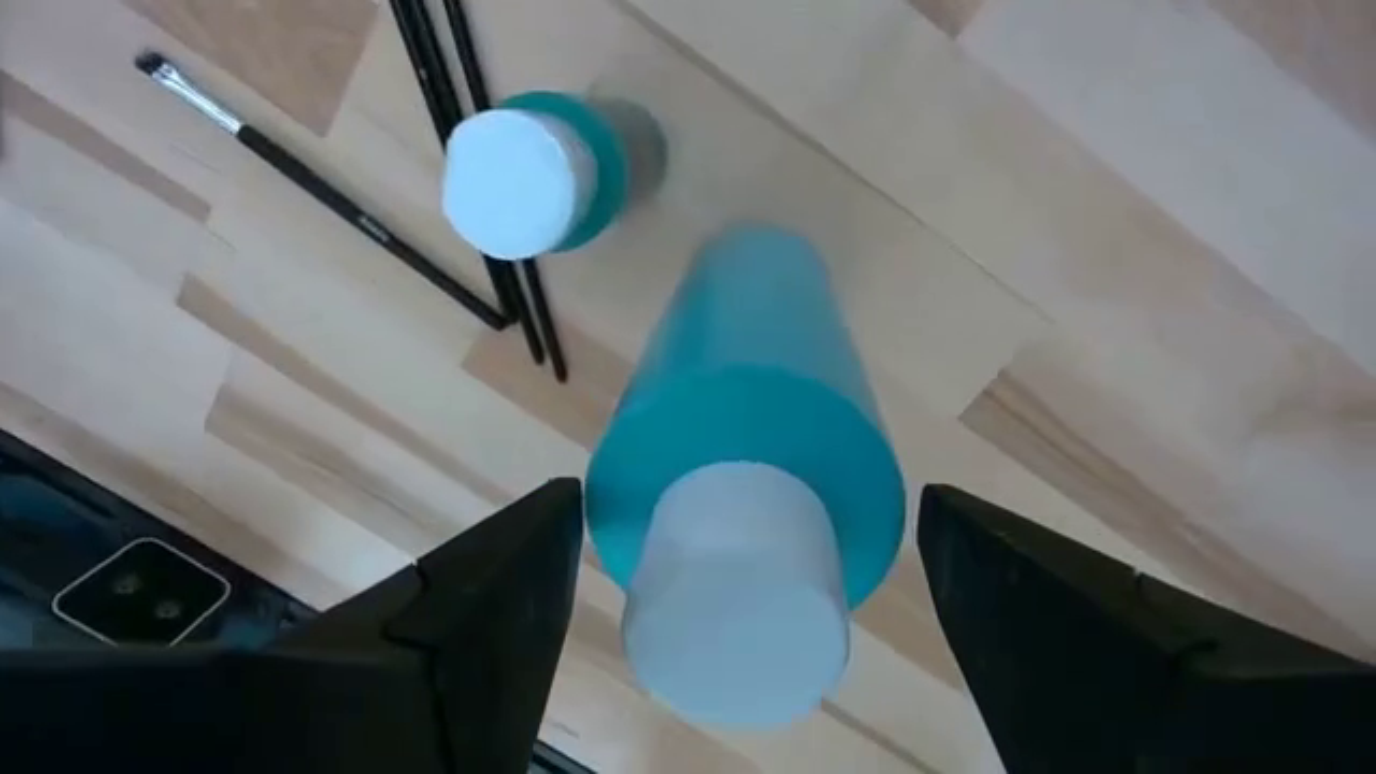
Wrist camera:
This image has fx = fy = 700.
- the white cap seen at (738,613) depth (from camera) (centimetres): 7.9
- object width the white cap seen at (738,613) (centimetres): 2.5
